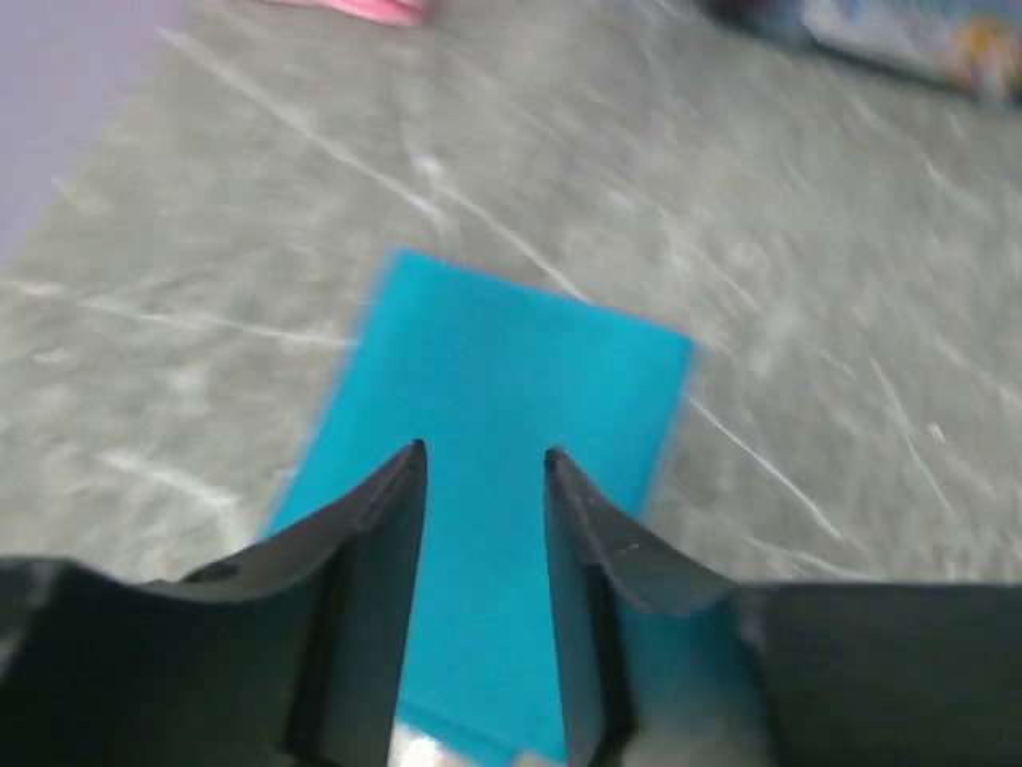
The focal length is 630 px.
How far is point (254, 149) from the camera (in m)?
0.462
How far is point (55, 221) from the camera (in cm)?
46.3
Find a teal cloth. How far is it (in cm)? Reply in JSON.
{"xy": [499, 371], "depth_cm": 37.8}
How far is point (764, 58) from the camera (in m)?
0.435
